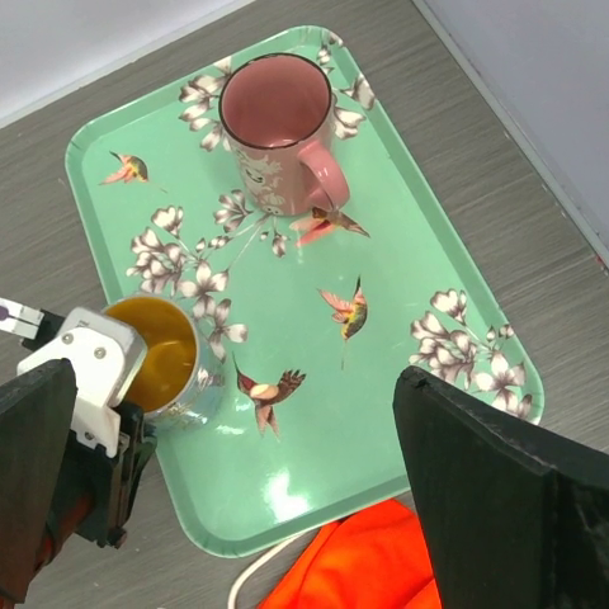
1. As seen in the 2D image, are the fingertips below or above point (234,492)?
above
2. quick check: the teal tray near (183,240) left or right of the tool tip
left
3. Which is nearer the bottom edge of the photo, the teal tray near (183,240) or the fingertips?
the fingertips
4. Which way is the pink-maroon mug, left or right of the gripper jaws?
right
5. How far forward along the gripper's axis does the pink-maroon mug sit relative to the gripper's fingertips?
33.6 cm
